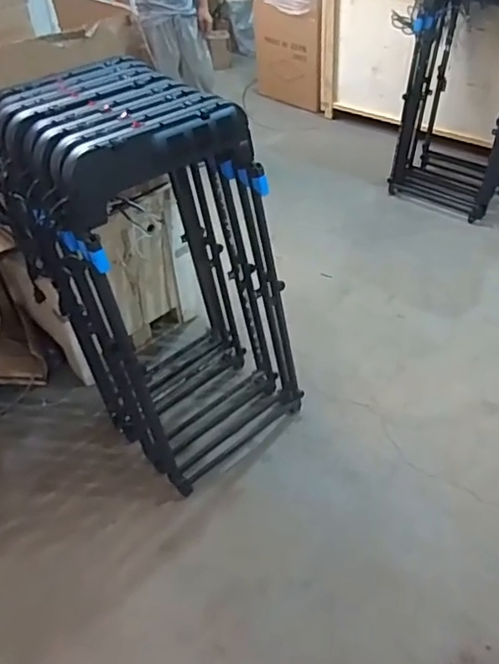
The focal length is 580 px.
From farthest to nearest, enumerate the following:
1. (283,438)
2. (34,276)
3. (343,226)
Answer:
(343,226) > (283,438) > (34,276)

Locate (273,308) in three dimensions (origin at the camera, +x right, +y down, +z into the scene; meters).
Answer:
(0.080, -0.078, 1.857)

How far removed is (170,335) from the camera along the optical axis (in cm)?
234.8

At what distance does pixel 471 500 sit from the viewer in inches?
68.68

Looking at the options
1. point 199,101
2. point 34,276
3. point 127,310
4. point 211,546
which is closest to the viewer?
point 199,101

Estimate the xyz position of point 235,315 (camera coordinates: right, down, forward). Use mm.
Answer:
(-48, -62, 2025)

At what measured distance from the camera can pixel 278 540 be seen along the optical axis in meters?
1.70

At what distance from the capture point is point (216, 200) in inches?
69.05

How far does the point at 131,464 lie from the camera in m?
1.95

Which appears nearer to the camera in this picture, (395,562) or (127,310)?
(395,562)

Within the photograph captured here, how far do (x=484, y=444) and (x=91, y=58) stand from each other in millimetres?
1704

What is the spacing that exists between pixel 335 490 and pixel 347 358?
53.2cm

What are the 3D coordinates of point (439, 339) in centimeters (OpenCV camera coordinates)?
(72.2, 2.4, 215.1)

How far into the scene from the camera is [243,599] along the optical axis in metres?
1.61

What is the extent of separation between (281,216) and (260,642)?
5.622ft

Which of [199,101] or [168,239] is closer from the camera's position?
[199,101]

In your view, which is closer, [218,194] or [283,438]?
[218,194]

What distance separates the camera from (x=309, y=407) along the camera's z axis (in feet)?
6.61

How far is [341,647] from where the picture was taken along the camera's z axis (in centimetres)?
150.3

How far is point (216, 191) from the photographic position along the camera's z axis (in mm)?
1738

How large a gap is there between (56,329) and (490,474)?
153.8cm

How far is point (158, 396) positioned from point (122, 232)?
577mm

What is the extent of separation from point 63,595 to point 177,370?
0.79m
